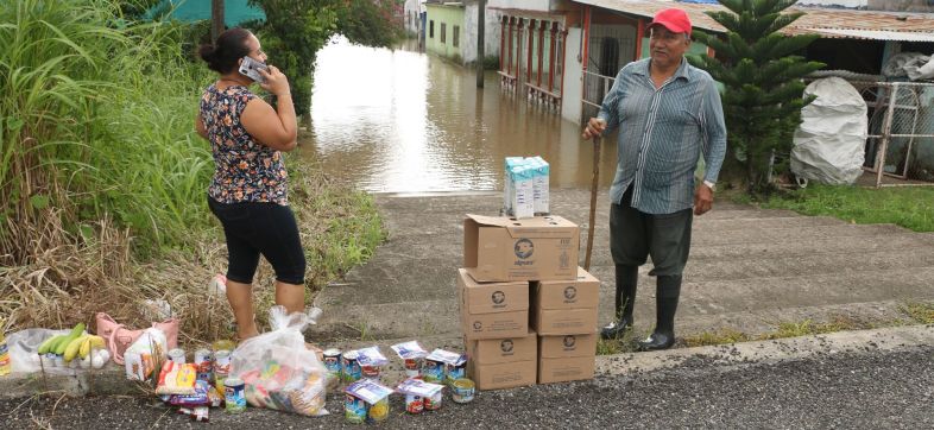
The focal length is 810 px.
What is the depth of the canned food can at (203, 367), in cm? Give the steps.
Endpoints: (204, 348), (204, 380)
True size ~ 13.5 cm
Size in pixels = 380 - 348 = 32 px
Distance from the camera = focal length * true size / size in pixels = 810 * 13.5 / 32 = 341.7 cm
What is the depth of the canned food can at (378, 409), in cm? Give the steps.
Endpoints: (388, 396), (370, 421)
True size ~ 12.4 cm
Size in pixels = sqrt((388 - 370)**2 + (421 - 396)**2) = 31 px
Distance from the camera = focal length * true size / size in pixels = 810 * 12.4 / 31 = 324.0 cm
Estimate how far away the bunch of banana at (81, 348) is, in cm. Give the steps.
Endpoints: (63, 358), (103, 338)
True size ~ 18.5 cm
Size in pixels = sqrt((103 - 63)**2 + (358 - 338)**2) = 45 px
Distance from the camera = focal length * true size / size in pixels = 810 * 18.5 / 45 = 333.0 cm
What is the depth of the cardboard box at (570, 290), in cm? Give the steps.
Endpoints: (533, 290), (599, 288)
True size ~ 29.1 cm
Size in pixels = sqrt((599 - 533)**2 + (290 - 288)**2) = 66 px
Distance from the camera = focal length * true size / size in pixels = 810 * 29.1 / 66 = 357.1 cm
